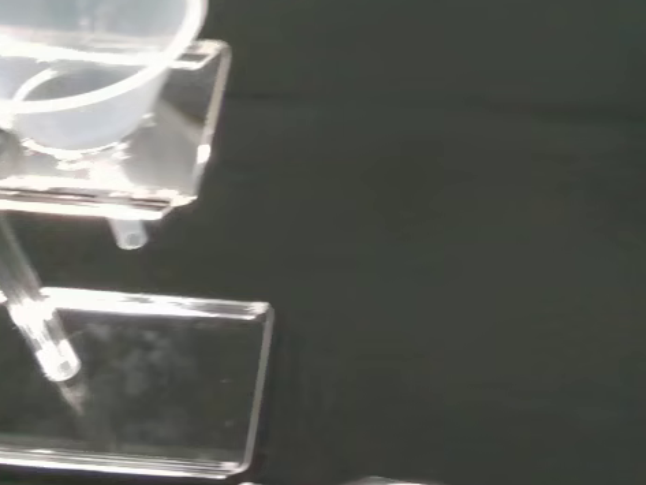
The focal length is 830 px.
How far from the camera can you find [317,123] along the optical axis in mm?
547

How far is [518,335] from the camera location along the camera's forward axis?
0.442 m

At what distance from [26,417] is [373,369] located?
17.2 cm

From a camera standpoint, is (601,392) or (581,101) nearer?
(601,392)

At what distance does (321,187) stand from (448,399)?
0.160 m

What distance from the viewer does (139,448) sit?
15.92 inches

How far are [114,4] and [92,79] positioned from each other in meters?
0.027

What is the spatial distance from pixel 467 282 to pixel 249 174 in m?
0.152

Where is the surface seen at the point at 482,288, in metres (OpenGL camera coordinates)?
(0.089, -0.026, -0.462)

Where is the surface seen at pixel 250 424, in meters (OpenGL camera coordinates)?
(-0.036, -0.090, -0.411)

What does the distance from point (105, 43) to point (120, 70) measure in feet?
0.051

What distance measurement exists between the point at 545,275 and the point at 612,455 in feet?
0.362

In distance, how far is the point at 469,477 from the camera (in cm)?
39.3

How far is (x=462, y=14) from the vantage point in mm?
618

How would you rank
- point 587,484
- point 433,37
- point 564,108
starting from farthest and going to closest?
point 433,37, point 564,108, point 587,484

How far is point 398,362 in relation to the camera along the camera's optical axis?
43.3cm

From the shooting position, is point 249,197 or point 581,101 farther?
point 581,101

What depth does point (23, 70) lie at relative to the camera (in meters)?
0.270

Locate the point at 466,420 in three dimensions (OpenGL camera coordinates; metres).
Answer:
(0.072, -0.089, -0.412)

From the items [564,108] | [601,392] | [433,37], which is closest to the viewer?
[601,392]

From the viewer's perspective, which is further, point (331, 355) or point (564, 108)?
point (564, 108)

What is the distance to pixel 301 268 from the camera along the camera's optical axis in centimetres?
47.2

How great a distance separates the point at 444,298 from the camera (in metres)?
0.458
